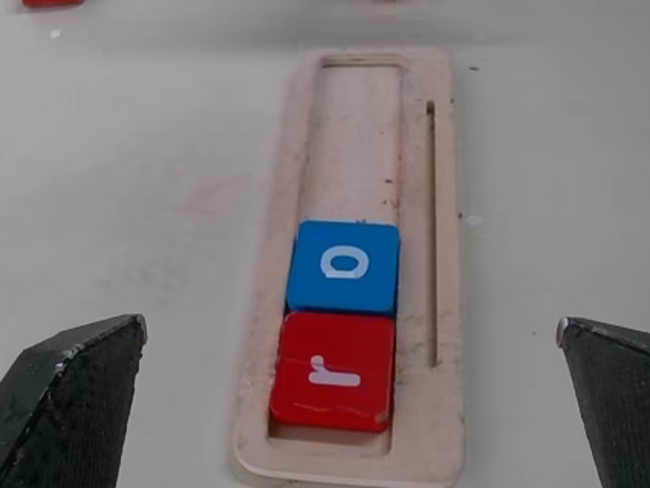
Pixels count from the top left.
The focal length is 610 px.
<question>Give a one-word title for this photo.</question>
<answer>Tiles</answer>
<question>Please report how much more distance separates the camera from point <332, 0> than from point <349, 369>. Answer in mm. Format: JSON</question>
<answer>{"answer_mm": 107}</answer>
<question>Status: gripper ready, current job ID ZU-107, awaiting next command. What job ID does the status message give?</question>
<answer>ZU-107</answer>
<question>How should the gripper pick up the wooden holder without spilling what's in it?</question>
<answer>Grip it by its outer edges and keep it level so the loose pieces don't slide out.</answer>
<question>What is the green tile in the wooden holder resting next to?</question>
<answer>There's no green tile; they're red and blue.</answer>
